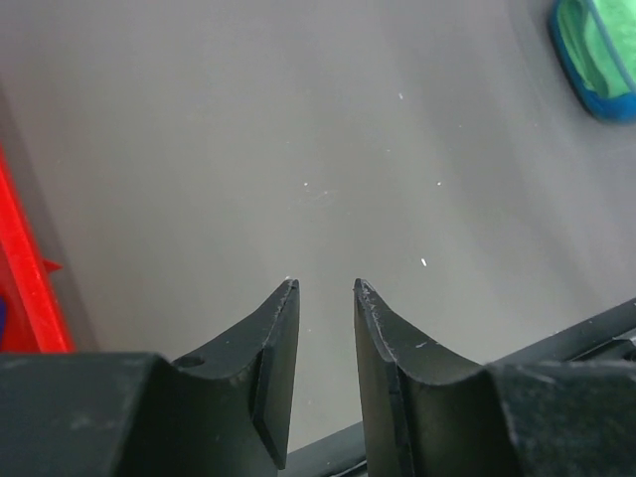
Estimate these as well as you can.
Estimate the distance between the camera and the bin near (596, 55). (in mm) Tell me briefly.
Roughly 467 millimetres from the viewpoint.
Estimate the distance between the camera and the point at (190, 249). (in mm) Tell me briefly.
Roughly 336 millimetres from the viewpoint.
Estimate the distance between the camera and the point at (128, 18). (in mm) Tell me briefly.
Roughly 361 millimetres from the viewpoint.
Estimate the distance between the camera and the point at (475, 44). (in mm) Tell me briefly.
Roughly 469 millimetres from the viewpoint.
Estimate the distance between the camera and the point at (395, 354). (in mm) Tell me briefly.
Roughly 79 millimetres from the viewpoint.
Estimate the distance between the camera and the point at (61, 346). (in mm) Tell me briefly.
Roughly 265 millimetres from the viewpoint.
Give me the range from the camera to the point at (144, 196). (in mm) Tell me briefly.
335 millimetres or so.
From this vantage point, how far off is the point at (236, 238) (mm)? Tell me briefly.
349 millimetres from the camera.
